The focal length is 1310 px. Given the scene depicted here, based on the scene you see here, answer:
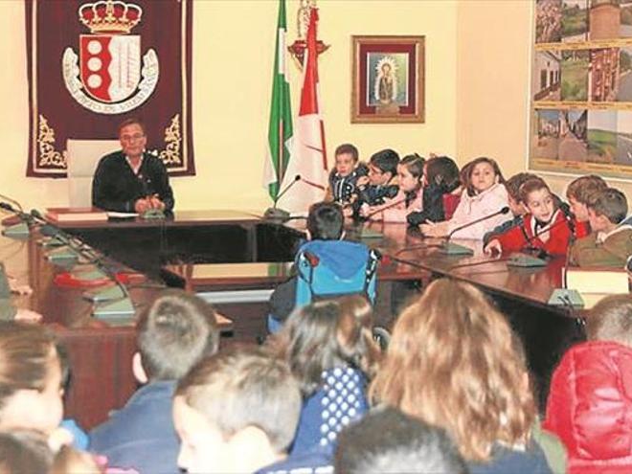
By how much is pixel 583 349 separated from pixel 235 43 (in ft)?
24.6

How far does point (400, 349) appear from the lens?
2.71m

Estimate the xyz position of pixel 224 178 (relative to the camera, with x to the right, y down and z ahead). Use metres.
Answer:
(-0.73, -0.46, 10.44)

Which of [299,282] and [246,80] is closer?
[299,282]

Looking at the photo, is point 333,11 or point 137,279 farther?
point 333,11

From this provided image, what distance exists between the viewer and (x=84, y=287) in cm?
546

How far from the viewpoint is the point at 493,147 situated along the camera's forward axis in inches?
414

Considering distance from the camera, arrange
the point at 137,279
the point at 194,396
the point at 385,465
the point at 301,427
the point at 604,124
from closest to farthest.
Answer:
the point at 385,465
the point at 194,396
the point at 301,427
the point at 137,279
the point at 604,124

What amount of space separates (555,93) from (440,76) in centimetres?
153

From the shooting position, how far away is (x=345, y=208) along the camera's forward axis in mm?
8610

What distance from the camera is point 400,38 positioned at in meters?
10.7

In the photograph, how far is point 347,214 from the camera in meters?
8.53

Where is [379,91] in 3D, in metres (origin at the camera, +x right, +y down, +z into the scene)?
(0.52, -1.19, 10.69)

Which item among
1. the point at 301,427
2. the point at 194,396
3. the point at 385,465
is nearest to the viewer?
the point at 385,465

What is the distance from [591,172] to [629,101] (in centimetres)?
70

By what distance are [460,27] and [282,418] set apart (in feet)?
29.0

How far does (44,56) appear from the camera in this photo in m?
9.83

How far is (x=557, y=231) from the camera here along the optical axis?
671cm

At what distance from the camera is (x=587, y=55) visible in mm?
9256

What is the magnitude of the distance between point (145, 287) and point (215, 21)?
5.17 meters

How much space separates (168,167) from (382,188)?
87.4 inches

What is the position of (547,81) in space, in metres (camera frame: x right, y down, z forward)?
(1.71, -1.15, 9.72)

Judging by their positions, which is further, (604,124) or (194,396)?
(604,124)
